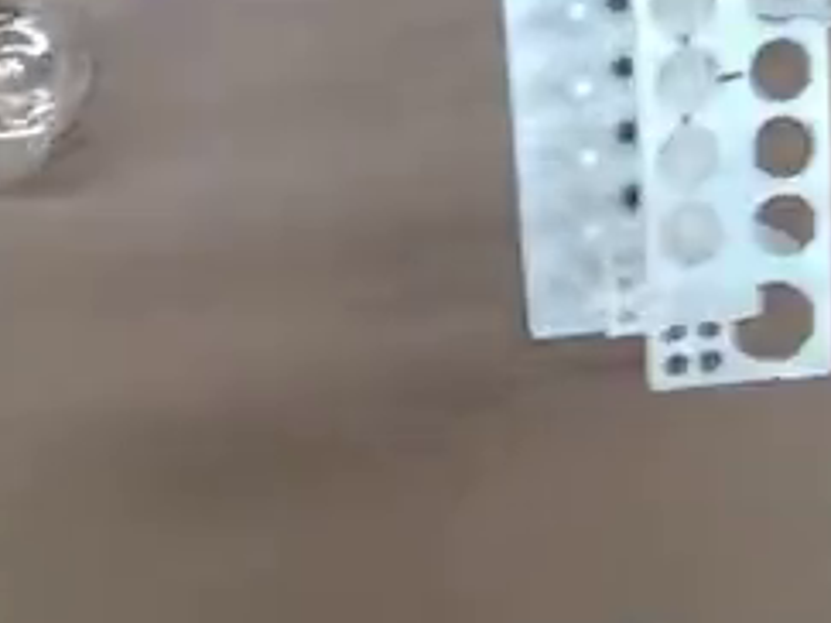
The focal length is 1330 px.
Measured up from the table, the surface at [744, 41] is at four inches.
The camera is twenty-two inches above the table.
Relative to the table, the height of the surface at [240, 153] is zero inches.
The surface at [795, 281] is four inches above the table.
